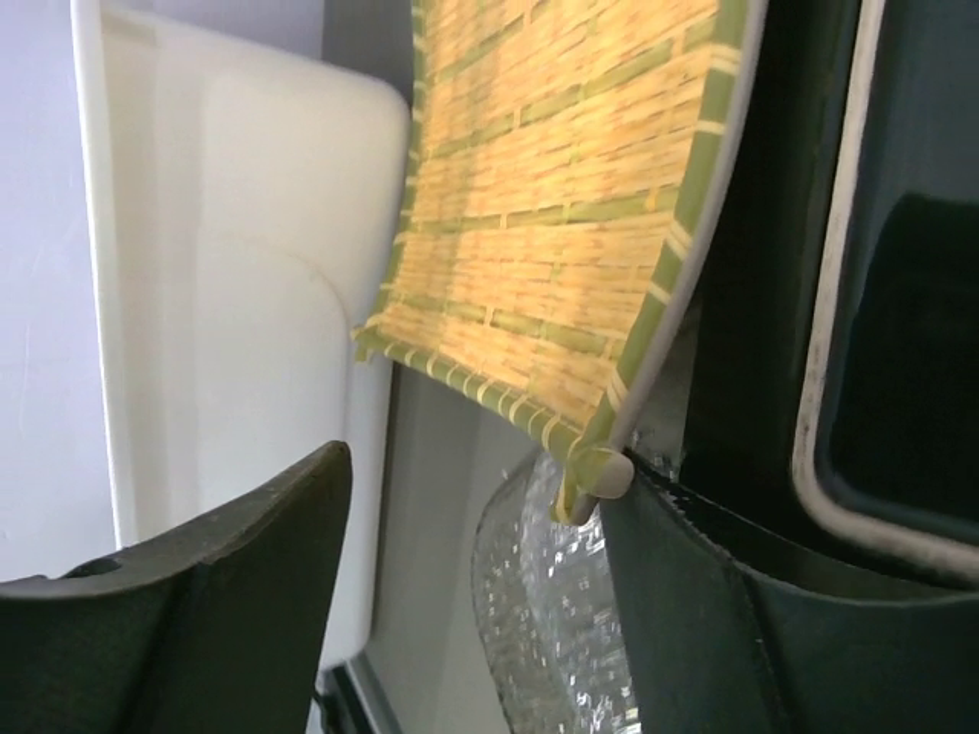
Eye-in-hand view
1. In the approach direction, what's the distance between the fingertips and the yellow woven plate seen at x=575, y=130 in millimetres? Digits only.
78
2. In which lateral direction, left or right, does the yellow woven plate seen at x=575, y=130 sit relative to the gripper?
right
